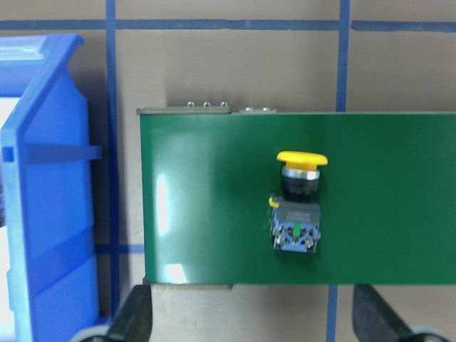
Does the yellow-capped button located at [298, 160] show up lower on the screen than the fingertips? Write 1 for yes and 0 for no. 0
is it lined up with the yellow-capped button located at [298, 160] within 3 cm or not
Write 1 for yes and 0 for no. 0
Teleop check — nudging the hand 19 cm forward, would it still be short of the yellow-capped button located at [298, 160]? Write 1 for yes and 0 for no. 0
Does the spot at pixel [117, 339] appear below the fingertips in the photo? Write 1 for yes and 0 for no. 1
